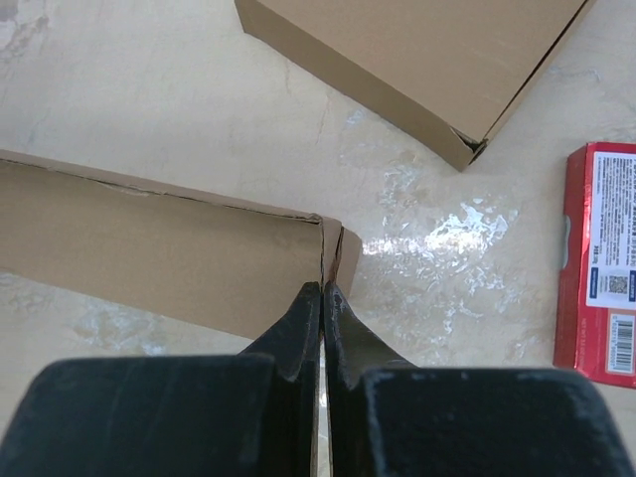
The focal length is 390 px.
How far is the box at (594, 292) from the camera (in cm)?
30.1
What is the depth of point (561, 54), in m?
0.355
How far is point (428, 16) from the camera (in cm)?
30.8
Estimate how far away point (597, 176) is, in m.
0.301
